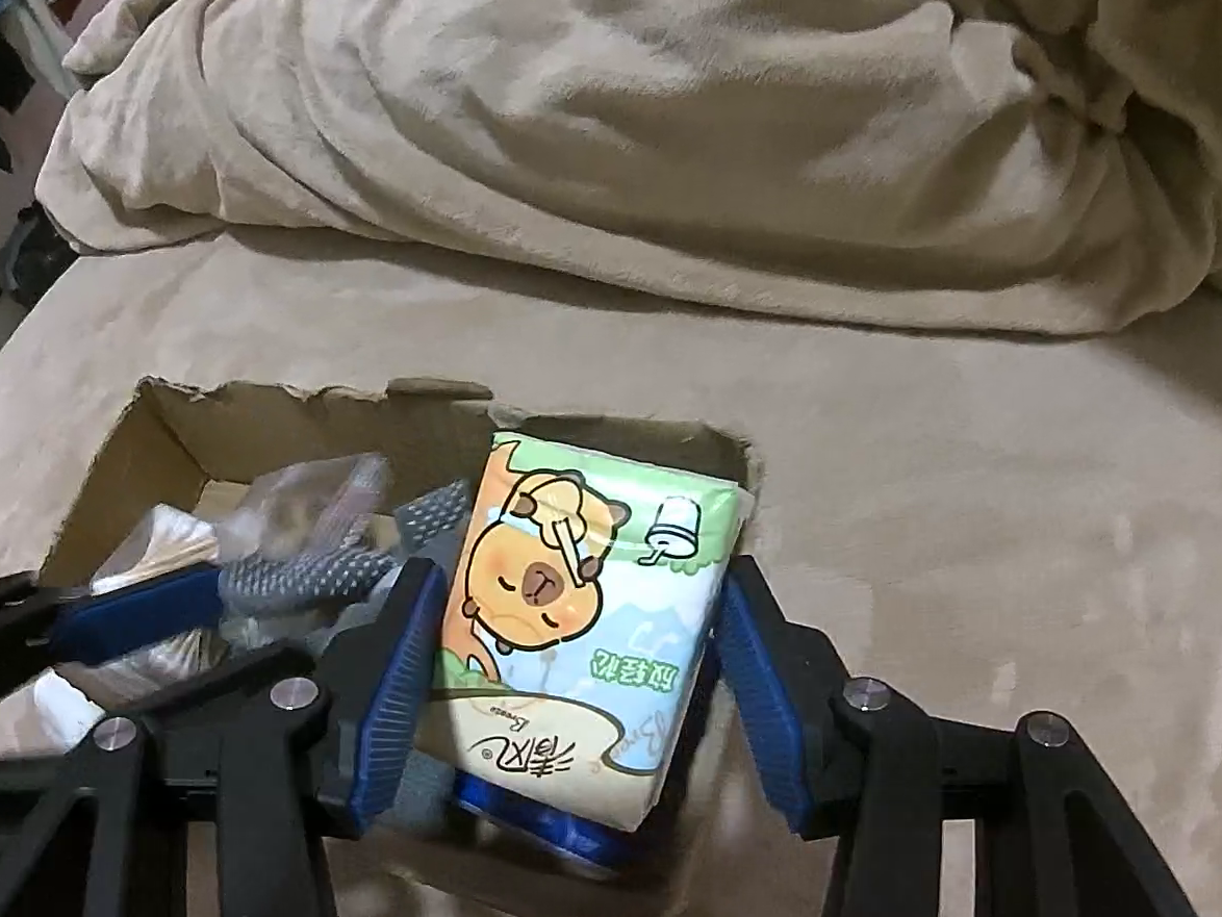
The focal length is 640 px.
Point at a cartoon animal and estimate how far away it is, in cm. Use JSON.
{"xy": [533, 564], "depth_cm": 10.5}
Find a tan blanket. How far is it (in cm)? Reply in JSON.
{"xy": [1047, 28], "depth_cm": 19.6}
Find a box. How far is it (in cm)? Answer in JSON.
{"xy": [180, 447], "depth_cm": 25.6}
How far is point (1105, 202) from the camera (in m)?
0.217
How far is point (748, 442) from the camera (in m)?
0.157
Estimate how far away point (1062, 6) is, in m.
0.181
